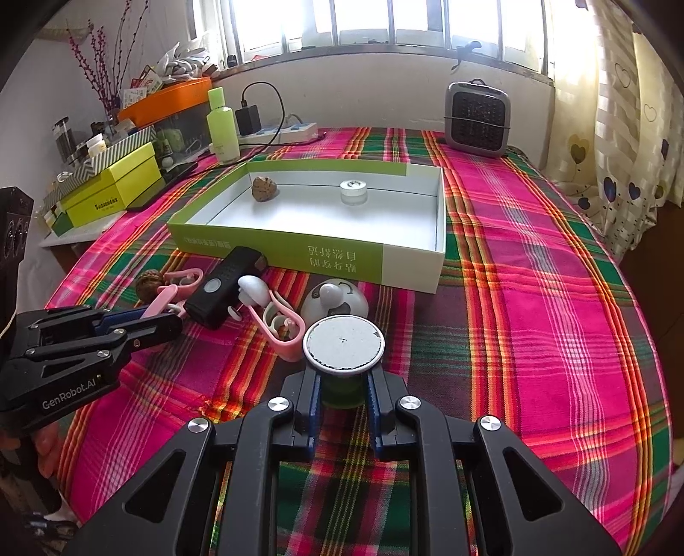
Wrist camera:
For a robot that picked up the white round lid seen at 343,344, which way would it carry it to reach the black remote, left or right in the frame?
left
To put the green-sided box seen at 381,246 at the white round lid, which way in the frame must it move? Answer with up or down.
down
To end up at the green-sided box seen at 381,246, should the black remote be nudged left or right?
right
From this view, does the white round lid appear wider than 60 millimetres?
No
